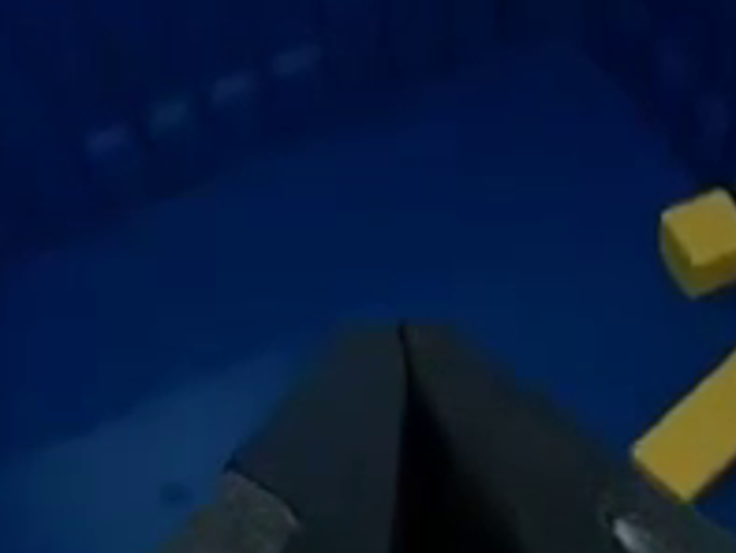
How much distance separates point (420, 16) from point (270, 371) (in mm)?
182

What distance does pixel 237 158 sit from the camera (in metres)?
0.60

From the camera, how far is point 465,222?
0.58 m

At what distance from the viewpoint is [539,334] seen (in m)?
0.55

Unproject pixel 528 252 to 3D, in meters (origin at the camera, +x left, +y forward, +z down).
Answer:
(-0.073, 0.567, -0.012)

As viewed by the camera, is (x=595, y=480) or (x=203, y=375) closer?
(x=595, y=480)

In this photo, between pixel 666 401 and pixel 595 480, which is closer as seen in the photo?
pixel 595 480

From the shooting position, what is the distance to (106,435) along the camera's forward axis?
535 mm

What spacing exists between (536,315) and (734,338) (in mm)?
84

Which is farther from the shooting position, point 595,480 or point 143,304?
point 143,304

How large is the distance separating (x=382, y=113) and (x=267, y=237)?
0.296 ft

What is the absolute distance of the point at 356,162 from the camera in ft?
1.97

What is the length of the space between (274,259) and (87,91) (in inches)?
4.70

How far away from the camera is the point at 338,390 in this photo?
9.0 cm

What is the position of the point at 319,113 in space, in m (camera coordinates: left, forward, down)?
(0.025, 0.599, -0.081)

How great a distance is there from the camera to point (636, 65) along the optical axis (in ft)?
1.90

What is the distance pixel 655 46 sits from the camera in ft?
1.82

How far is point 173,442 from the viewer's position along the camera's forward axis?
531 mm

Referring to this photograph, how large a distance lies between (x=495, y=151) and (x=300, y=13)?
12.3cm

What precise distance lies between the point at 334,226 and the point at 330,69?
0.247 ft

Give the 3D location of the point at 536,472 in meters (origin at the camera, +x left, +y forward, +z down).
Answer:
(-0.010, 0.077, 0.012)
